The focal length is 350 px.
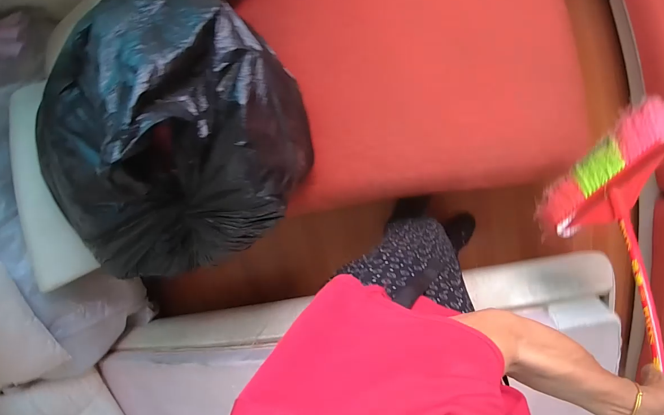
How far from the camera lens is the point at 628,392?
8.78 inches

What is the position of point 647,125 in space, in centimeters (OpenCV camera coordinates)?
(52.7, -17.6, 41.2)

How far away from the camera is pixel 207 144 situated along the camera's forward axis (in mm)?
588

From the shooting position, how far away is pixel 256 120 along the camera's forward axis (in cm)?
59.5

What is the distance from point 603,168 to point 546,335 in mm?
430

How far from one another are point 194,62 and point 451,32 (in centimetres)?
49.6

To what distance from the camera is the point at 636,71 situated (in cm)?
67.2

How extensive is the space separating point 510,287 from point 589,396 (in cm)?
61.8

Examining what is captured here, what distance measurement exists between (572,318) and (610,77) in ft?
2.592

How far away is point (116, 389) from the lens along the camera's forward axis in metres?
1.153

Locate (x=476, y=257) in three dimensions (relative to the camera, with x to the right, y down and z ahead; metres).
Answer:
(0.518, 0.174, 1.176)

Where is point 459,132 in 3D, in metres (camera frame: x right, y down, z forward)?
(0.257, -0.162, 0.688)

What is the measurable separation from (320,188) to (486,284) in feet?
1.698

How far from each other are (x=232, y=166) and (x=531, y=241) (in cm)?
98.4

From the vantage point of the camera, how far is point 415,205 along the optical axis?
1.184 meters

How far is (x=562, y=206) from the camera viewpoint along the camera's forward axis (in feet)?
1.960

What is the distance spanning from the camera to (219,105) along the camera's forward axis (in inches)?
22.90

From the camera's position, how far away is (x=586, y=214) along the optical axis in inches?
21.15
